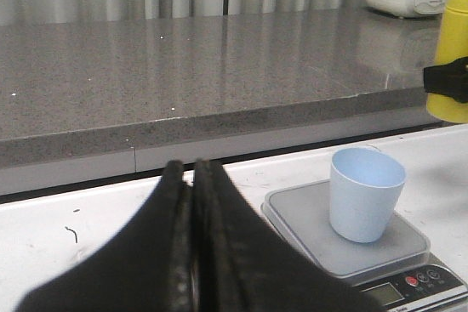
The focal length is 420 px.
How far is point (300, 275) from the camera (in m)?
0.07
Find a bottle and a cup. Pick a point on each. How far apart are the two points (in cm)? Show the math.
Bottle: pixel (442, 106), depth: about 54.7 cm
Cup: pixel (374, 200), depth: about 42.1 cm
Offset across the image: about 16.8 cm
Depth offset = 54.7 - 42.1 = 12.6 cm
Distance = sqrt(offset across the image^2 + depth offset^2) = sqrt(16.8^2 + 12.6^2) = 21.0 cm
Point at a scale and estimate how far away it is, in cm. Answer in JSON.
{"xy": [395, 268], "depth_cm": 43.9}
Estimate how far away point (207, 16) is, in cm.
124.6
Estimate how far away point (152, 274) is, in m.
0.07
